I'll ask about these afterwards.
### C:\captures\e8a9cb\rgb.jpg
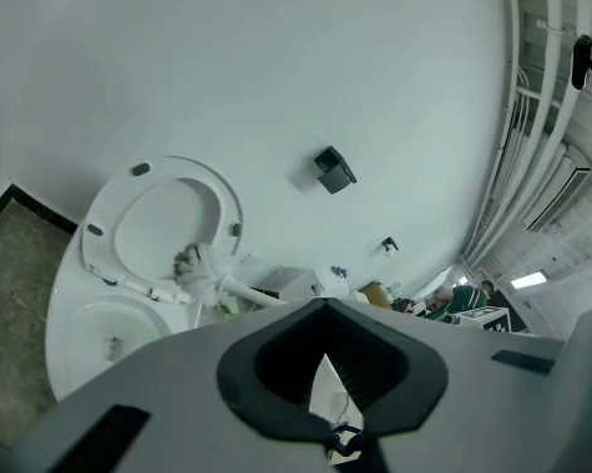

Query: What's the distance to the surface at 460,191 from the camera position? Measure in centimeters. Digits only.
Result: 141.0
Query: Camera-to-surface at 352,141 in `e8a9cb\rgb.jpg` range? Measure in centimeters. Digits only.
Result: 74.7
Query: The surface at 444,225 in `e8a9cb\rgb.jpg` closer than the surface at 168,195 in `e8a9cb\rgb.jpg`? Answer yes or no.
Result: No
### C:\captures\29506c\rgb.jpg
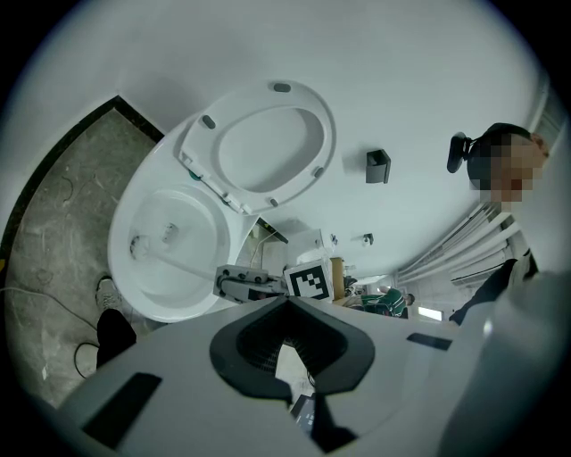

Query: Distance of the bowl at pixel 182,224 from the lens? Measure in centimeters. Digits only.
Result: 47.8
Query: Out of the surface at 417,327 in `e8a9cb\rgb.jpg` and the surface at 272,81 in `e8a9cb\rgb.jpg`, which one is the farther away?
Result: surface at 272,81 in `e8a9cb\rgb.jpg`
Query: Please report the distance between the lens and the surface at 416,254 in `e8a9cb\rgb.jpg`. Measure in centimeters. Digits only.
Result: 212.6
